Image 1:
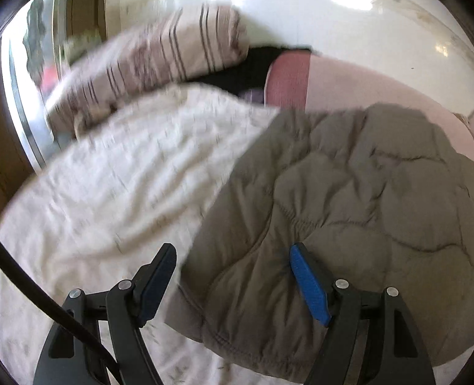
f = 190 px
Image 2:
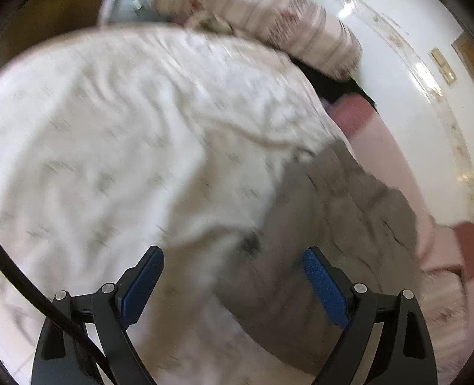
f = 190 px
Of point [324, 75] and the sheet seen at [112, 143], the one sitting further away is point [324, 75].
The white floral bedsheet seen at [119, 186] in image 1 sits 24.8 centimeters from the camera.
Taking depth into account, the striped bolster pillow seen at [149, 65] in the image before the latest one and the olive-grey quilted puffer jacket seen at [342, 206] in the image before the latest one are 50.7 centimeters apart.
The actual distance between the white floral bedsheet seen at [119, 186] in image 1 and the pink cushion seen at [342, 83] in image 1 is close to 48.0 centimeters.
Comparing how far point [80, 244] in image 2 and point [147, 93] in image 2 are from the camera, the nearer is point [80, 244] in image 2.
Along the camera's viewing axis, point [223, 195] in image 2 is 19.5 centimeters out.
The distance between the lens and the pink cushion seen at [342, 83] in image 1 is 31.8 centimeters.
